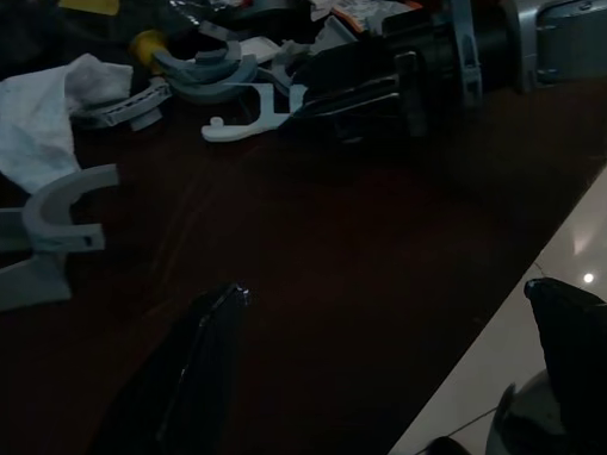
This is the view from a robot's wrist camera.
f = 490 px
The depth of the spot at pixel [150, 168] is 29.4 centimetres.
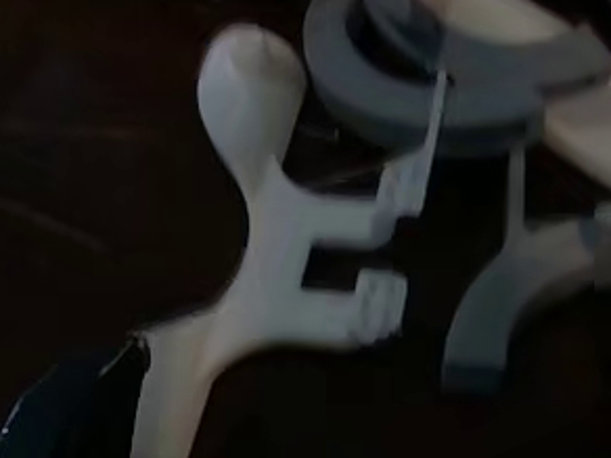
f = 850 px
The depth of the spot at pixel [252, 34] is 17.0 centimetres.
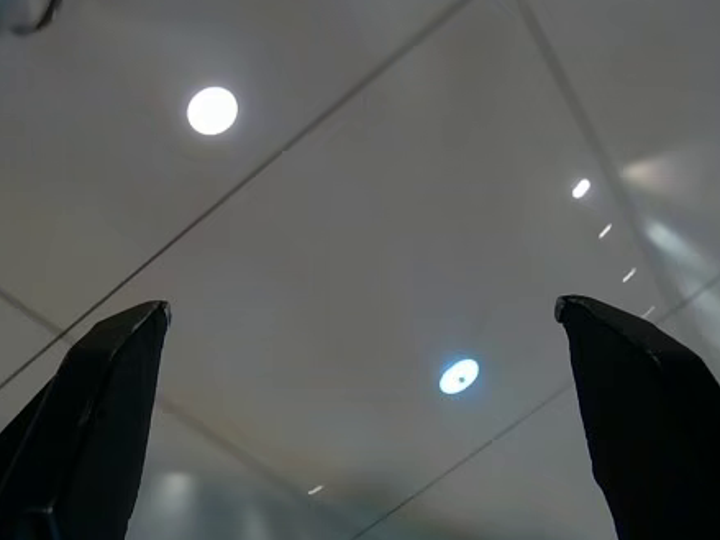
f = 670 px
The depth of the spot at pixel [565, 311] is 11.9 centimetres.
